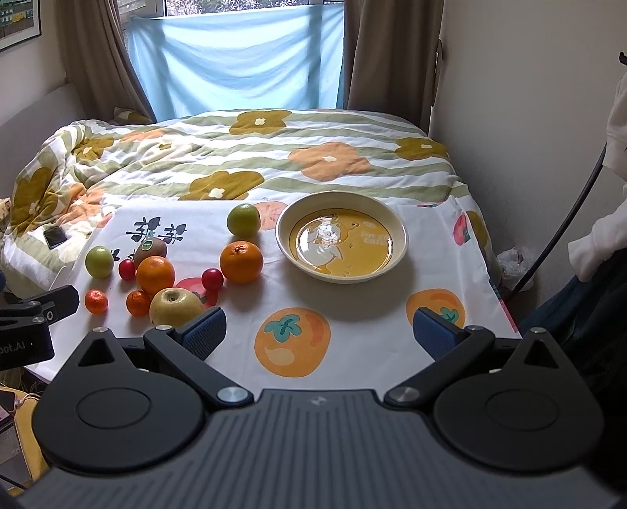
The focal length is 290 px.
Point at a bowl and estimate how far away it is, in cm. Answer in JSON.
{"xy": [325, 242], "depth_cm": 45.9}
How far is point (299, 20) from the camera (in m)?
1.290
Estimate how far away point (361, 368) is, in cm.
31.5
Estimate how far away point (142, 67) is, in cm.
133.5
